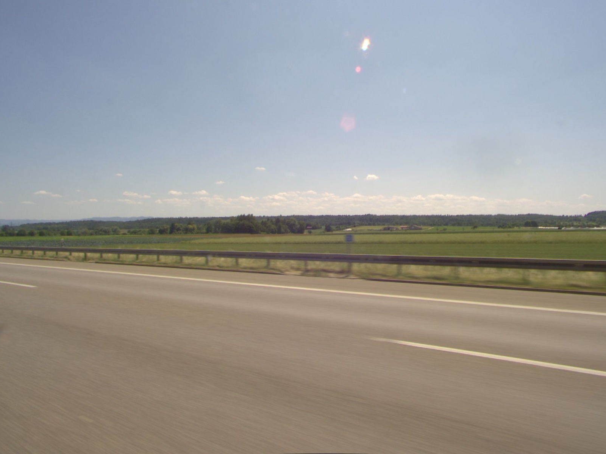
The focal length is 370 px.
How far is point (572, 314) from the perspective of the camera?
6.93m

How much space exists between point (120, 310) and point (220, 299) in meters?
2.22

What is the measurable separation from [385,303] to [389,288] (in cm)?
275

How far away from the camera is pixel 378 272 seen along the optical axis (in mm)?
13089

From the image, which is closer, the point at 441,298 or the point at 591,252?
the point at 441,298

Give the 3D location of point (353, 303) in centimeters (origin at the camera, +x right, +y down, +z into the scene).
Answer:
(114, 168, 834)

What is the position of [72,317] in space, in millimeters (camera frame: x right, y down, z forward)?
(-4426, 1678, 7427)

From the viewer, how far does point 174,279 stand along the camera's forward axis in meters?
13.8

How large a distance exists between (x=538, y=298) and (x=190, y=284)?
10038 mm

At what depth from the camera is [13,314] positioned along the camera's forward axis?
25.2 feet

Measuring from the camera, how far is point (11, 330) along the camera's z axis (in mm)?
6404

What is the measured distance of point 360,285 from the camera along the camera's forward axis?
11493 millimetres

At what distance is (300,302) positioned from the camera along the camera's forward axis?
8680 millimetres

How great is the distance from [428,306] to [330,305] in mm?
2172

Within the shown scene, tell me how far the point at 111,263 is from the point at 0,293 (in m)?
11.6

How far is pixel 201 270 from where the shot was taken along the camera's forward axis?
1728 centimetres

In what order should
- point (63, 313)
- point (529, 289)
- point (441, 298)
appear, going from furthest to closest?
1. point (529, 289)
2. point (441, 298)
3. point (63, 313)

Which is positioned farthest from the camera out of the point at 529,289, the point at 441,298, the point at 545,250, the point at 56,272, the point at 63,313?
the point at 545,250

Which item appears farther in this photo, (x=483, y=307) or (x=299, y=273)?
(x=299, y=273)

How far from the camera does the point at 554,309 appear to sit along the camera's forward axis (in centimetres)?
747

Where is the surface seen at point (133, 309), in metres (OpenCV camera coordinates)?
(-3.57, 1.67, 8.05)

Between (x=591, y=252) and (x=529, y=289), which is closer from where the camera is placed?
(x=529, y=289)

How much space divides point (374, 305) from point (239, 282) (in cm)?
582
